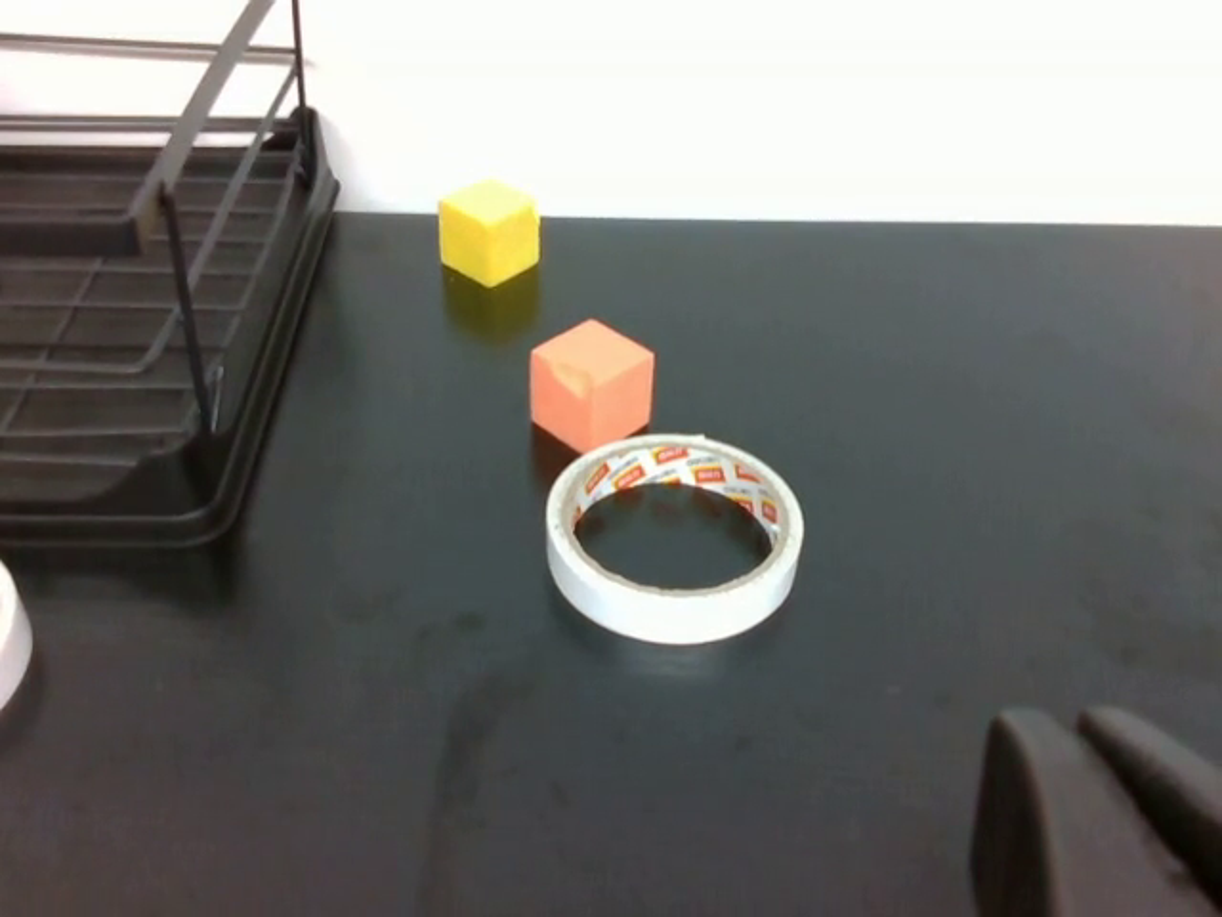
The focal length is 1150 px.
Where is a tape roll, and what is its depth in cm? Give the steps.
Pixel: (646, 612)
Endpoints: (547, 538), (800, 538)
Span in the image = 800 - 547 = 253 px
True span ~ 8.9 cm
Depth = focal length * true span / span in the image = 1150 * 8.9 / 253 = 40.5 cm
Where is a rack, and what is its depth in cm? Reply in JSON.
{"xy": [104, 411], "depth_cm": 46.1}
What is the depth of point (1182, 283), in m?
0.595
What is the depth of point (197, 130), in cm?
39.4
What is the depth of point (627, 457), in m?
0.444
